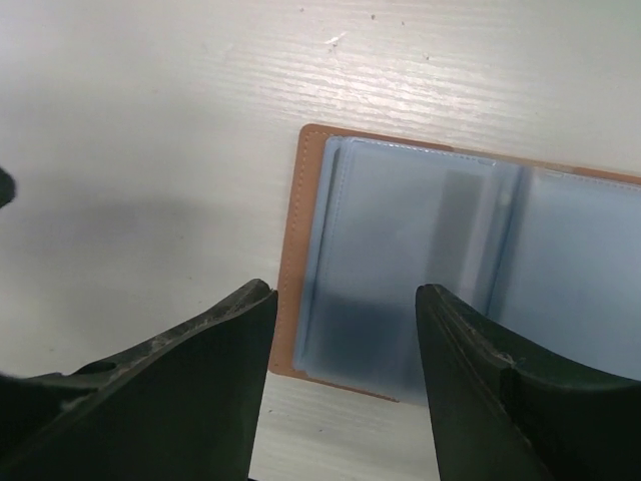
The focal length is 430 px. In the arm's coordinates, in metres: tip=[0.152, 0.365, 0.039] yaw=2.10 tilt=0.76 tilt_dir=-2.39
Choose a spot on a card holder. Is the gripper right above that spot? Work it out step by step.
Card holder: pixel (553, 246)
Spot straight below the gripper: (357, 276)
Error right in the picture ~ 0.072 m
Error up in the picture ~ 0.016 m
Picture right, in the arm's axes = (cos(yaw), sin(yaw)) = (cos(2.10), sin(2.10)) = (-0.505, 0.863)
Picture up, in the arm's axes = (-sin(yaw), cos(yaw)) = (-0.863, -0.505)
Move = error right * picture right + error up * picture up = 0.072 * (-0.505, 0.863) + 0.016 * (-0.863, -0.505) = (-0.050, 0.054) m
New position = tip + move = (0.152, 0.365) + (-0.050, 0.054) = (0.102, 0.419) m
Length of the move = sqrt((-0.050)**2 + 0.054**2) = 0.074 m
Lined up (within 0.02 m)? 0.074 >= 0.02, so no
